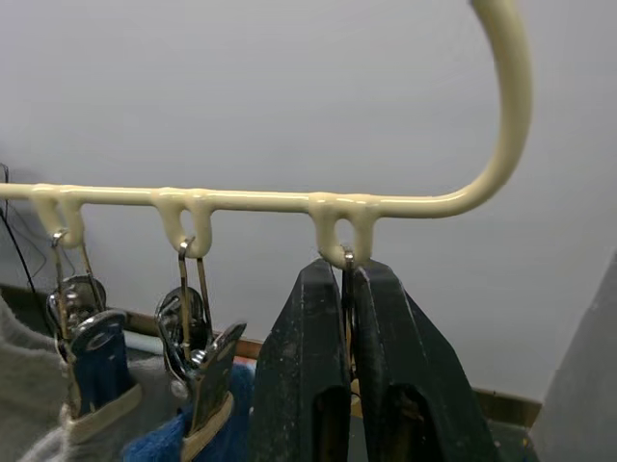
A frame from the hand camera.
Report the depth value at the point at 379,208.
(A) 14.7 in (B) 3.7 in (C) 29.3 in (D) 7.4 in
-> (B) 3.7 in
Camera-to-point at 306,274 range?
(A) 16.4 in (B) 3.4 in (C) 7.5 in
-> (B) 3.4 in
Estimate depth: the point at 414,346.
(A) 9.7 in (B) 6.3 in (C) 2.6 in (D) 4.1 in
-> (C) 2.6 in
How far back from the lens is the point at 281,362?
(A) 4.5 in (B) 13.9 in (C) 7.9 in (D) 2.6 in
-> (D) 2.6 in
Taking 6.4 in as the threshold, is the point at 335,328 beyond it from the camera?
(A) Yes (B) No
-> (B) No
